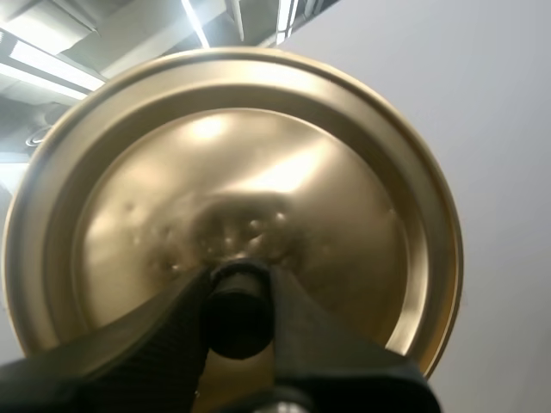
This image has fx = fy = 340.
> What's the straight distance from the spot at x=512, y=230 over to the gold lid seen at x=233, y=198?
428 millimetres
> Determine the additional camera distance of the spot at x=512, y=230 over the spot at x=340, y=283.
277 millimetres
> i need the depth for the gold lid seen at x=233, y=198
144 millimetres
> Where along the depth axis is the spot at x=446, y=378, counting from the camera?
458 millimetres
